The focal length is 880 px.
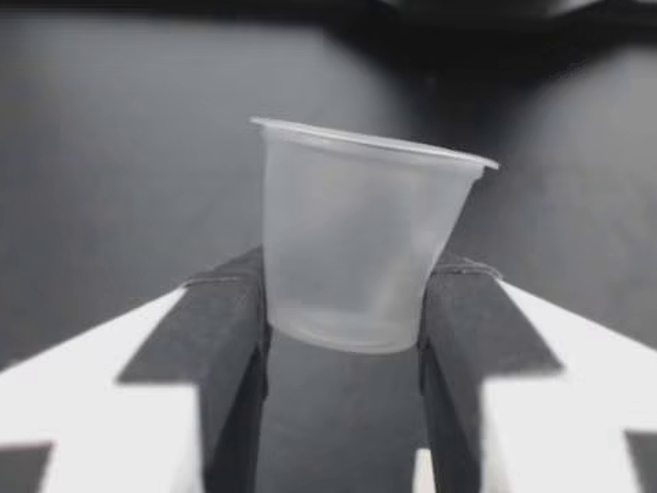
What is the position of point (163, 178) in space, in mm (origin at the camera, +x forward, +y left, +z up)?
(415, 78, 32)

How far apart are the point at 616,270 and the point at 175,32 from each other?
0.309 meters

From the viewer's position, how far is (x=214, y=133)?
443mm

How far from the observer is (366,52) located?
507mm

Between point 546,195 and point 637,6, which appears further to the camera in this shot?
point 637,6

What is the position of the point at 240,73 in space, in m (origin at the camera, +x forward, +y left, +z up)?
(0.492, 0.050, 0.098)

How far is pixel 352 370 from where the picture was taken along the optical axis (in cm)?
32.2

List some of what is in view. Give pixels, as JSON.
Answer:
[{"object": "cup", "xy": [357, 238]}]

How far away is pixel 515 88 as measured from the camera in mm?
473

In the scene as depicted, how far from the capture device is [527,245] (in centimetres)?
37.3

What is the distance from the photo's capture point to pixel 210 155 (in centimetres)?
42.8

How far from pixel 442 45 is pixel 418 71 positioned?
34mm

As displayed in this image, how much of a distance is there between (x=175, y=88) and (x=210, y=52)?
0.043 m

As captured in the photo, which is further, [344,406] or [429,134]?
[429,134]

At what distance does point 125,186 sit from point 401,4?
21.6 cm

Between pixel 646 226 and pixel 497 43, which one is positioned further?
pixel 497 43

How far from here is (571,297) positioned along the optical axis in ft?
1.138

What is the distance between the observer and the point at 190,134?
44.4 cm
